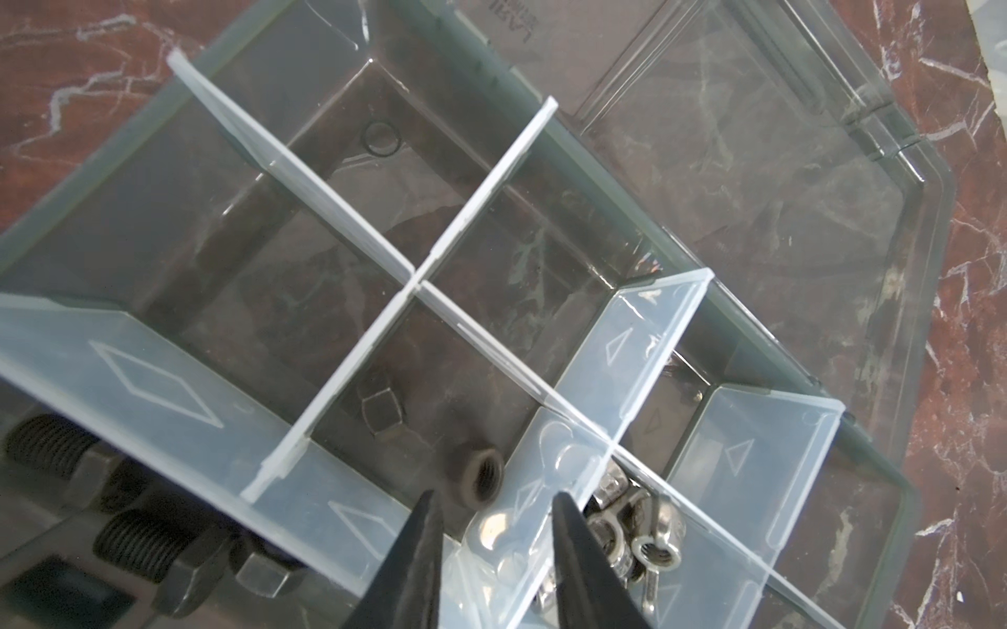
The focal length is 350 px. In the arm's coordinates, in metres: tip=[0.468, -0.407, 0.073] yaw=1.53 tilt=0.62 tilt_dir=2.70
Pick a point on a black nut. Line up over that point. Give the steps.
Black nut: pixel (483, 478)
Going straight down, the gripper lands at: (463, 457)
Error right in the picture ~ 0.008 m
Error up in the picture ~ -0.009 m
Picture right, in the arm's axes = (cos(yaw), sin(yaw)) = (cos(1.53), sin(1.53)) = (0.041, 0.999)
Picture up, in the arm's axes = (-sin(yaw), cos(yaw)) = (-0.999, 0.041)
Move = error right * picture right + error up * picture up = 0.008 * (0.041, 0.999) + (-0.009) * (-0.999, 0.041) = (0.009, 0.008) m
New position = tip + move = (0.468, -0.407) + (0.009, 0.008) = (0.477, -0.399) m
Length of the move = sqrt(0.009**2 + 0.008**2) = 0.012 m
Lined up to begin with (within 0.02 m)? 0.012 < 0.02, so yes
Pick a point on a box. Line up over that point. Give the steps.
Box: pixel (764, 349)
Going straight down, the gripper lands at: (463, 457)
Error right in the picture ~ 0.110 m
Error up in the picture ~ 0.041 m
Picture right, in the arm's axes = (cos(yaw), sin(yaw)) = (cos(1.53), sin(1.53)) = (0.041, 0.999)
Picture up, in the arm's axes = (-sin(yaw), cos(yaw)) = (-0.999, 0.041)
Move = error right * picture right + error up * picture up = 0.110 * (0.041, 0.999) + 0.041 * (-0.999, 0.041) = (-0.036, 0.112) m
New position = tip + move = (0.468, -0.407) + (-0.036, 0.112) = (0.432, -0.295) m
Length of the move = sqrt((-0.036)**2 + 0.112**2) = 0.118 m
Lined up to begin with (within 0.02 m)? 0.118 >= 0.02, so no
